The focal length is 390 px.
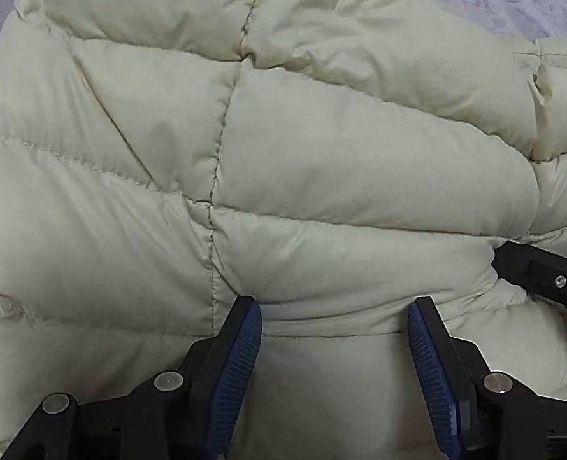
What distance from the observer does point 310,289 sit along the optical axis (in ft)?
0.373

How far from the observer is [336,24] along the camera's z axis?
0.110 meters

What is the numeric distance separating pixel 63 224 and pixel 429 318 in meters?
0.103

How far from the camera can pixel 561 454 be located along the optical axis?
5.7 cm

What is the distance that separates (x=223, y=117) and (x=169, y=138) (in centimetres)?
1.6

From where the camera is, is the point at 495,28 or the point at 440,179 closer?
the point at 440,179

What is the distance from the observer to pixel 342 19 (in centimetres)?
11.1

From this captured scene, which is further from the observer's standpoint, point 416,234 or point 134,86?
point 416,234

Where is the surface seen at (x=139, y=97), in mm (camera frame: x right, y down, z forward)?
(-40, -35, 99)

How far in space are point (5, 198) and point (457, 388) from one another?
0.391ft

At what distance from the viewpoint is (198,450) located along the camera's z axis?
0.067 m

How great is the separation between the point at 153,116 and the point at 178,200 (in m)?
0.024

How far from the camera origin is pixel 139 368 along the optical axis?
0.330 feet

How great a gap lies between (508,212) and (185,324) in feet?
0.372

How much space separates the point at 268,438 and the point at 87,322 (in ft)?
0.201

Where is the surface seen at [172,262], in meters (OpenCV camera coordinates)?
(-0.031, 0.009, 0.106)

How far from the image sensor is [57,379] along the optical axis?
0.286ft

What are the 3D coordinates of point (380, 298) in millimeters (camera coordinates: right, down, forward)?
(29, 21, 117)

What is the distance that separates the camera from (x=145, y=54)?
0.104 meters

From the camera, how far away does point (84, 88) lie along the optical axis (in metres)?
0.098

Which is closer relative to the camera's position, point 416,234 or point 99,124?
point 99,124
